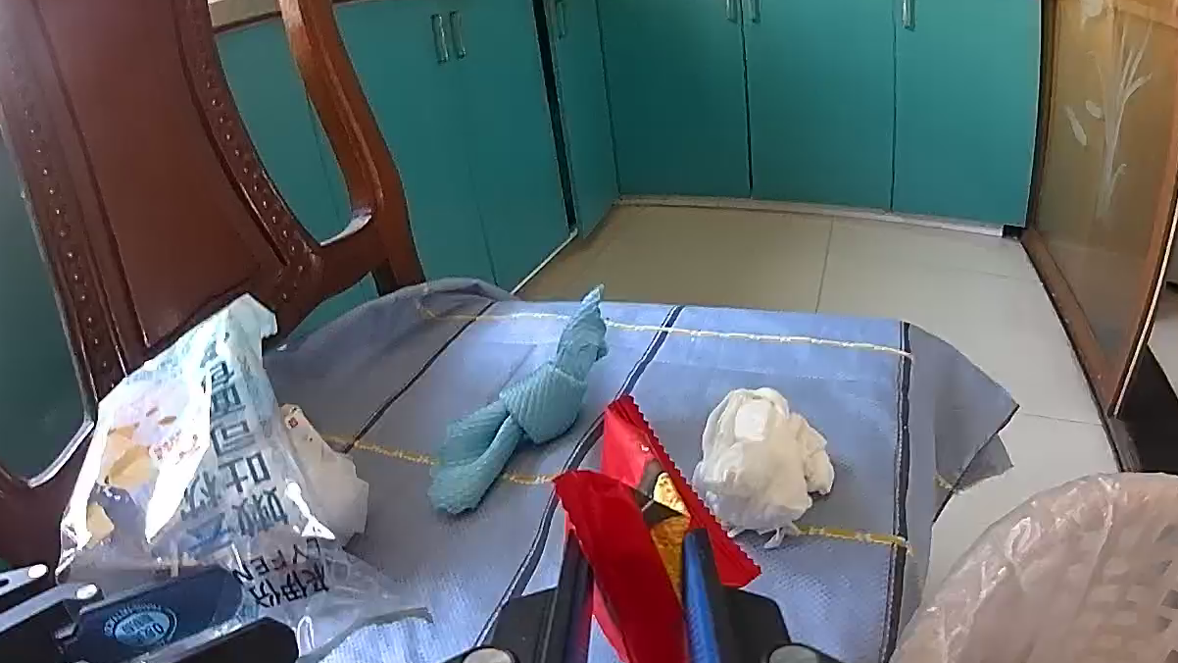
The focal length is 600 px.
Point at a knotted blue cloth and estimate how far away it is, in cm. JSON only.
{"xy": [524, 418], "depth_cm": 32.1}
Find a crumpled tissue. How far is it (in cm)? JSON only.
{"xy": [763, 466], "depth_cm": 24.8}
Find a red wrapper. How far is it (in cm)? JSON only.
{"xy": [625, 602], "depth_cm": 11.4}
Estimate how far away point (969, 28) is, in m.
1.21
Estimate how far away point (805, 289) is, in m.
1.35
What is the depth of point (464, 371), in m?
0.41
